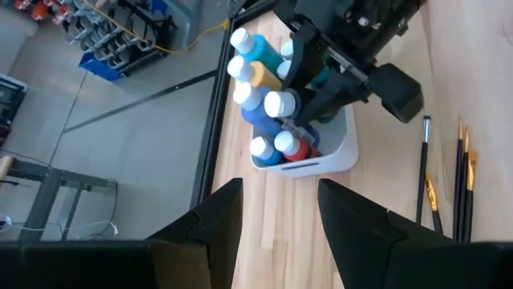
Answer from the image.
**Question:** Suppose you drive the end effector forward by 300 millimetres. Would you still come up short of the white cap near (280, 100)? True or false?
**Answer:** false

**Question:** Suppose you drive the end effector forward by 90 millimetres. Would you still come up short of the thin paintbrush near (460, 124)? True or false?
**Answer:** true

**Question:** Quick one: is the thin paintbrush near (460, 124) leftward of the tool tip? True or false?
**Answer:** false

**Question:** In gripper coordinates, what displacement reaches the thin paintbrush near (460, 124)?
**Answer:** right 231 millimetres / down 25 millimetres / forward 203 millimetres

